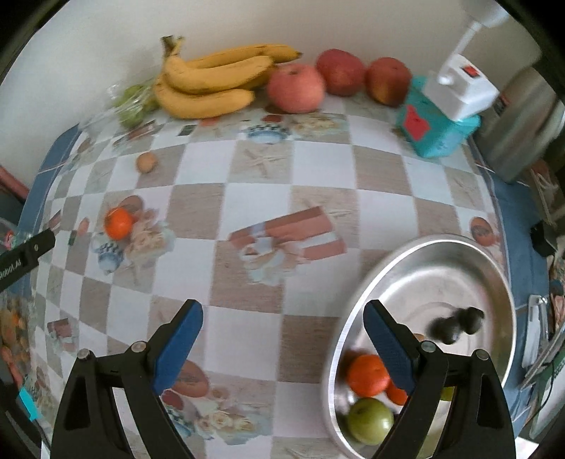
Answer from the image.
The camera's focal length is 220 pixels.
nearer the camera? the spot at (350, 237) or the spot at (385, 121)
Return JSON.

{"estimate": "spot at (350, 237)"}

Quick one: depth of the spot at (197, 182)? Measure in inches. Return JSON.

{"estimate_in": 8.6}

the camera and the spot at (373, 120) less than 20 inches apart? Return JSON.

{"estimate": true}

